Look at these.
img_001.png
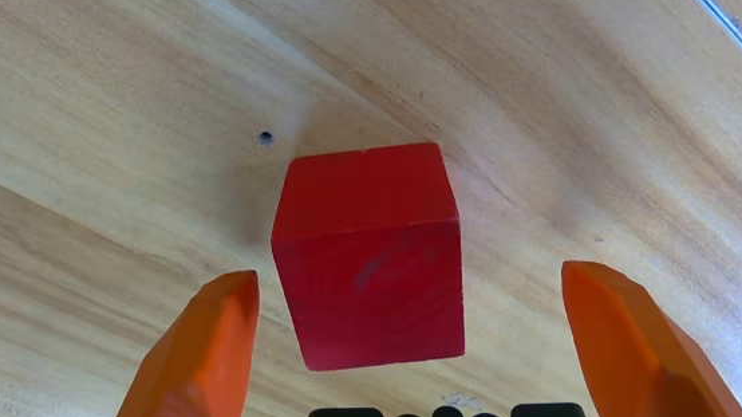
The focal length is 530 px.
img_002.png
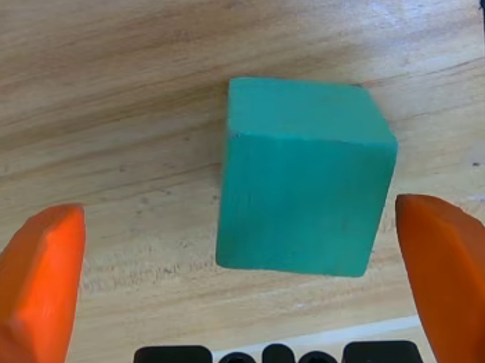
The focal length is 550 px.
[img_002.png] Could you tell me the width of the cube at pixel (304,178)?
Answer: Roughly 0.040 m.
